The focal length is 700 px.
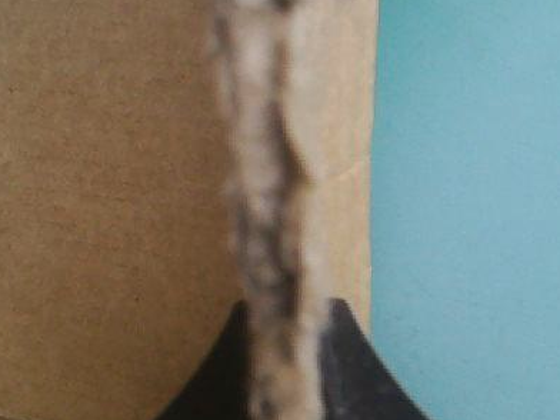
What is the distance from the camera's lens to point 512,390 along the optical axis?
11.90 inches

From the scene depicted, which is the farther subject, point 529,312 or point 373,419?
point 529,312

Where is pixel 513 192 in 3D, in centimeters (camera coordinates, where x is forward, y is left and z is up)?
(32.5, -10.7, 0.8)

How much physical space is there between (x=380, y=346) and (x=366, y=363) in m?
0.22

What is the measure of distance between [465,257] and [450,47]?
106 mm

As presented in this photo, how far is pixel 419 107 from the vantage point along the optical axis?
1.116 ft

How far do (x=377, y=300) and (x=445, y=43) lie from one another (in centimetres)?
13.3

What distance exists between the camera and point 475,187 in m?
0.33

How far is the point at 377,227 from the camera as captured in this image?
326mm

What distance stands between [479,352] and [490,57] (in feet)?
0.46

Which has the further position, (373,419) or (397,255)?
(397,255)

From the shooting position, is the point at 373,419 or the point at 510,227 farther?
the point at 510,227

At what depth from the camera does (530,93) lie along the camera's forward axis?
1.106ft

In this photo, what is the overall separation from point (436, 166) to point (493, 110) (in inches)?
1.56

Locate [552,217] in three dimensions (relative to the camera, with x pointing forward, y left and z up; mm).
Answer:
(321, -123, -3)

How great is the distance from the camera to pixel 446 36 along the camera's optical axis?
1.145 ft

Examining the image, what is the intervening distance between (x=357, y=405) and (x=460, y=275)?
24.2 cm

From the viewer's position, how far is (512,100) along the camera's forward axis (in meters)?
0.34

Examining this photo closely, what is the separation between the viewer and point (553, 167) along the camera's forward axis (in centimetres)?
32.7

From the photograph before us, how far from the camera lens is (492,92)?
0.34m

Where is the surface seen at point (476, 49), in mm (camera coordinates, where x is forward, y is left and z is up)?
(346, -97, 80)
